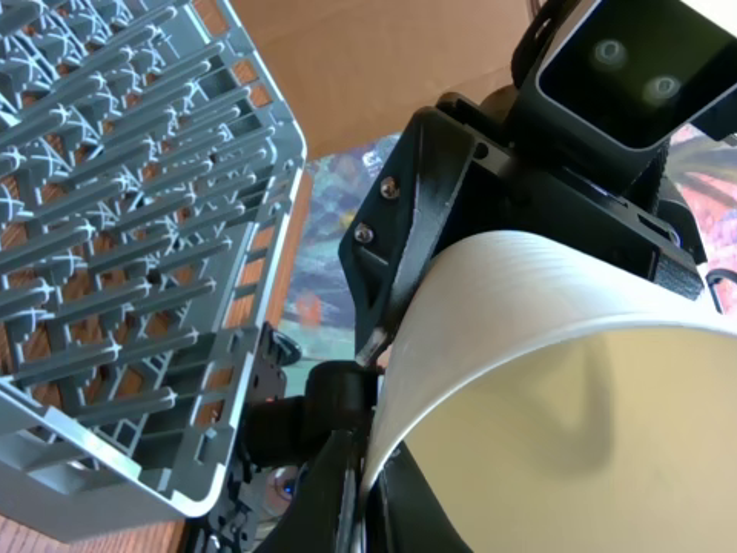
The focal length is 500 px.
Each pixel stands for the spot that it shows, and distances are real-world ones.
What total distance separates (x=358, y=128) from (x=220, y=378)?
0.554 m

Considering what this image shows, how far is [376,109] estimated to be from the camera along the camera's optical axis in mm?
817

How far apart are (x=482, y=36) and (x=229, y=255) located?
506 millimetres

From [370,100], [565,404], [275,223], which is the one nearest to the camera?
[565,404]

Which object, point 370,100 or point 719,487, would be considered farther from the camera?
point 370,100

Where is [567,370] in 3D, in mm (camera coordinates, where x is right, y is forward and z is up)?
(50, 124, -24)

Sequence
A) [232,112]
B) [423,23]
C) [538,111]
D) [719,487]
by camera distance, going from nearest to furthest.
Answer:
[719,487] → [538,111] → [232,112] → [423,23]

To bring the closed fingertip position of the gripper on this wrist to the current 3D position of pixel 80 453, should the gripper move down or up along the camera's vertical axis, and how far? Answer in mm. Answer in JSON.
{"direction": "down", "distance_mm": 55}

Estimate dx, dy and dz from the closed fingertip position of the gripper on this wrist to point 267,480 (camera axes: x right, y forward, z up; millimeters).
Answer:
(-98, 394, -166)

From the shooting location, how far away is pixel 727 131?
0.142m

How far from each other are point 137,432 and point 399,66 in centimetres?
63.4

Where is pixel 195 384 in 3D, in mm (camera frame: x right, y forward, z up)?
(-138, 396, -86)

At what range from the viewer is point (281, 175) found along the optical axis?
23.98 inches

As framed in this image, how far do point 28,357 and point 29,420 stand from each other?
0.124 meters

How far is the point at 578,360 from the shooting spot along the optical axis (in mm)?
122

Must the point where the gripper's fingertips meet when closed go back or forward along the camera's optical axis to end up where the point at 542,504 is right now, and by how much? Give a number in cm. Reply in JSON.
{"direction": "forward", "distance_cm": 2.6}

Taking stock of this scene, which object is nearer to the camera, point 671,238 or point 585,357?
point 585,357

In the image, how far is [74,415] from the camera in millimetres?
344

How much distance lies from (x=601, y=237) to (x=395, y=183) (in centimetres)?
7.0

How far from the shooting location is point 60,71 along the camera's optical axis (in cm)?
41.6

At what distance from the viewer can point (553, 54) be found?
0.145 metres

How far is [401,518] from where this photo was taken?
0.203 ft

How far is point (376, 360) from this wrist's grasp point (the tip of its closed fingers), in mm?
41

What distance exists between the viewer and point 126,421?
0.372 metres

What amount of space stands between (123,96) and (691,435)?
516mm

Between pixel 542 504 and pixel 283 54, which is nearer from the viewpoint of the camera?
pixel 542 504

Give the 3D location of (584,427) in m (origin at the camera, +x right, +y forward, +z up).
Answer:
(0.053, 0.123, -0.037)
